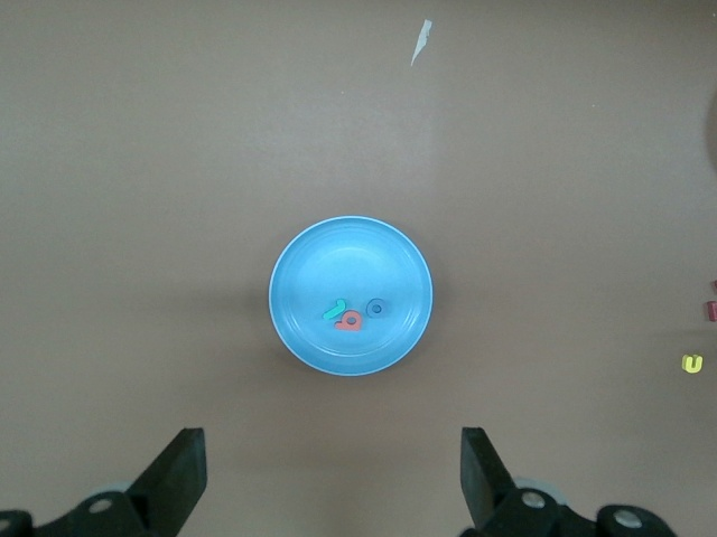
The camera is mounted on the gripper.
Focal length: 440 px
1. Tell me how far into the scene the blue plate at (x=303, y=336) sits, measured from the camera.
Estimated at 53.9 cm.
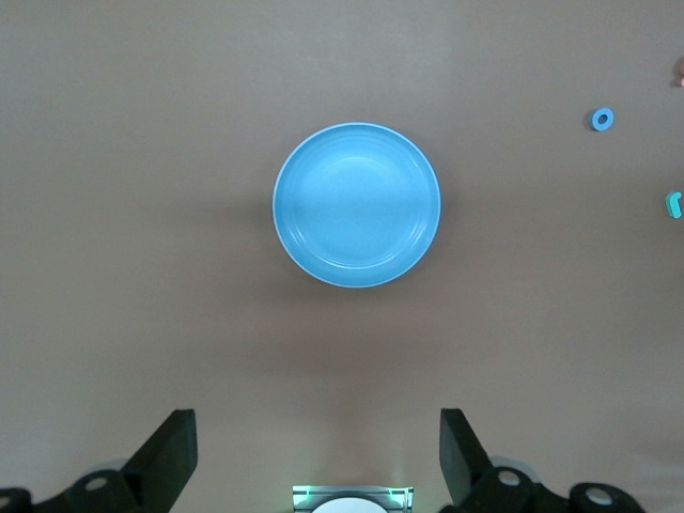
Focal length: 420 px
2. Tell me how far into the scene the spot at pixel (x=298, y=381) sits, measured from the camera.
Estimated at 58.7 cm.
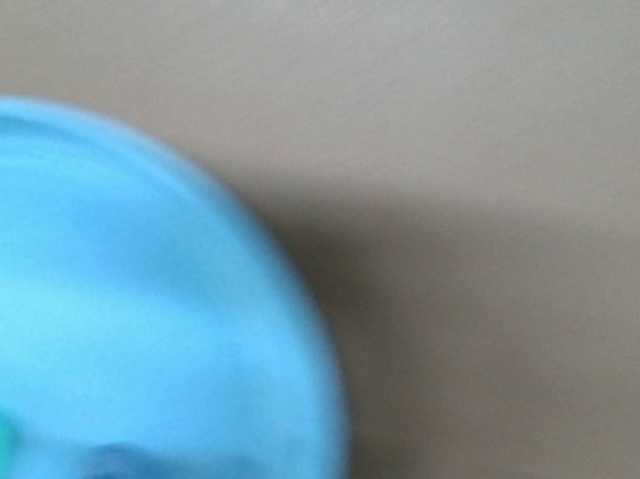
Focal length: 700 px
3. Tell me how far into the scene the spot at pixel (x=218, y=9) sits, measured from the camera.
Estimated at 19.3 cm.
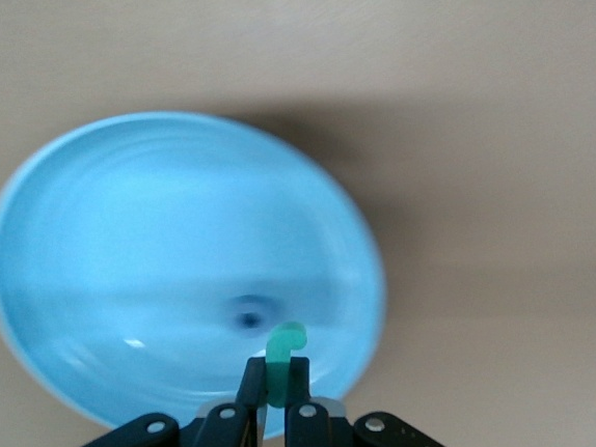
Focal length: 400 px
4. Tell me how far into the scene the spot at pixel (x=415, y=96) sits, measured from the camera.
Estimated at 19.0 cm.
